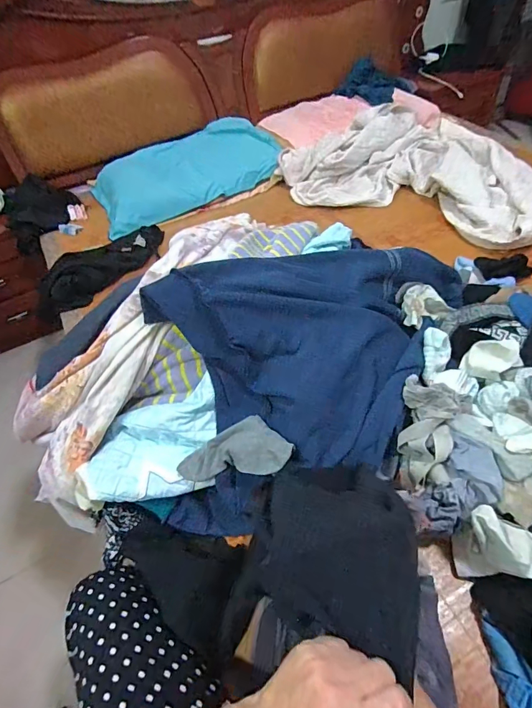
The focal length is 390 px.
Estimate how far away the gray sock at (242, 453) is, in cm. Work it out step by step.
Edge pixels: (193, 482), (278, 434)
Real size: about 16.1 cm
Apparent size = sqrt((278 - 193)^2 + (482 - 434)^2) = 98 px
Depth = focal length * real size / apparent size = 390 * 16.1 / 98 = 64.1 cm
